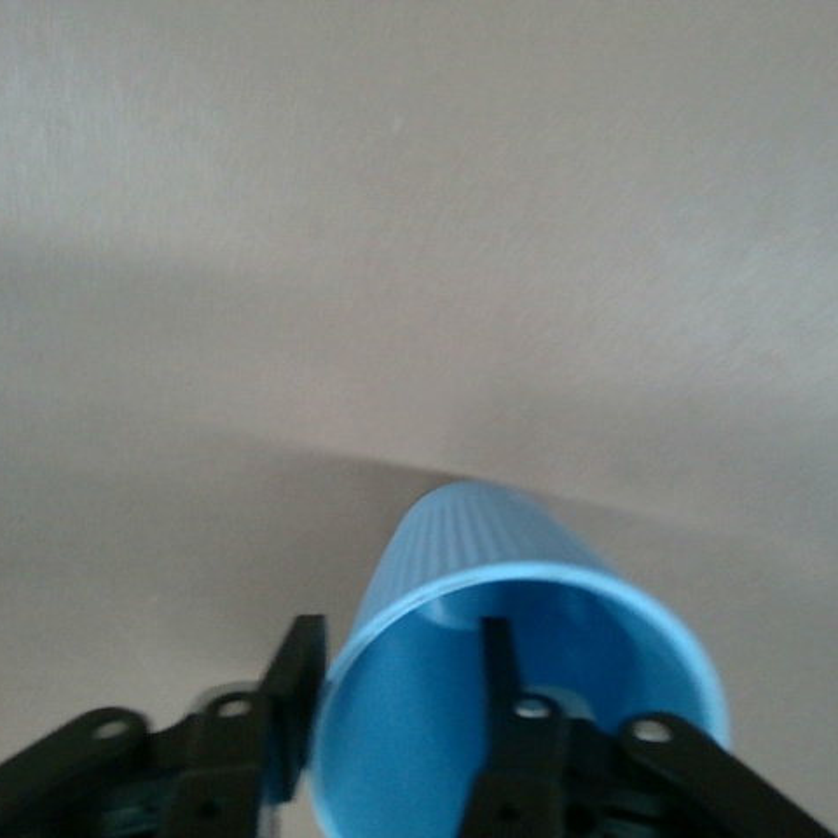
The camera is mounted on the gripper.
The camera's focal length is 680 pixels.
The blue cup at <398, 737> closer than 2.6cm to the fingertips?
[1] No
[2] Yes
[2]
